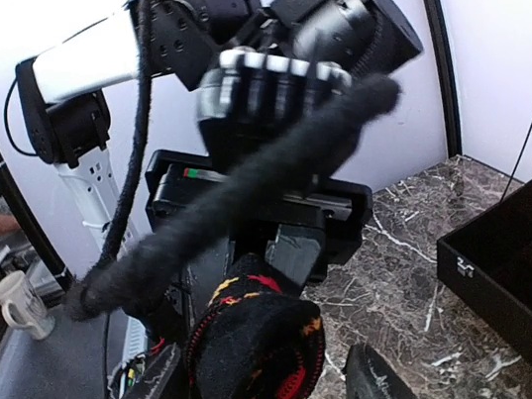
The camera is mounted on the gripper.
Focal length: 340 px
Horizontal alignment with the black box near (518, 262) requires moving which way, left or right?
right
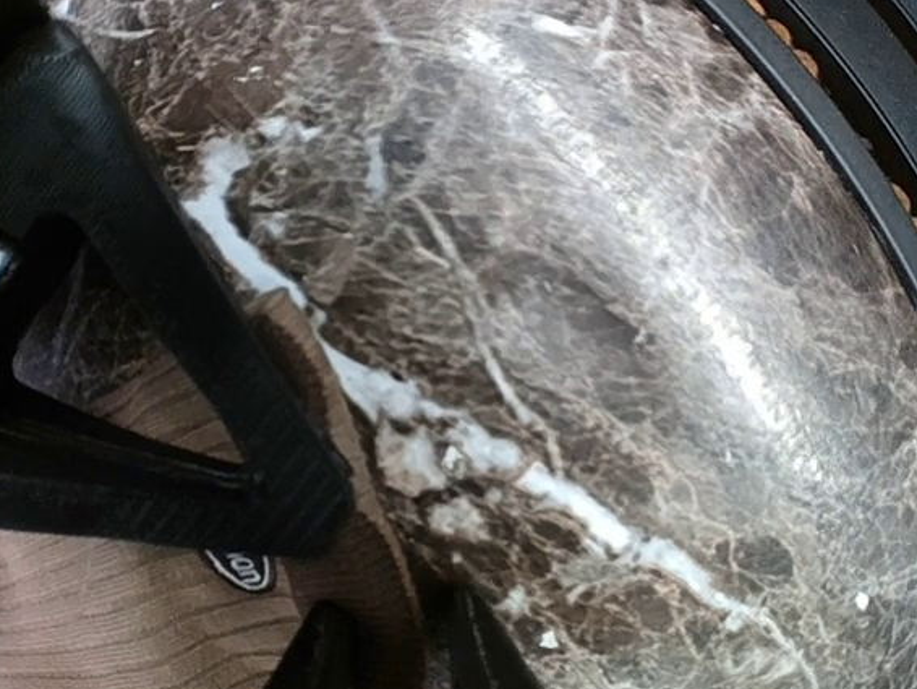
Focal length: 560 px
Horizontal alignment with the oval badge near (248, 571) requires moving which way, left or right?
left
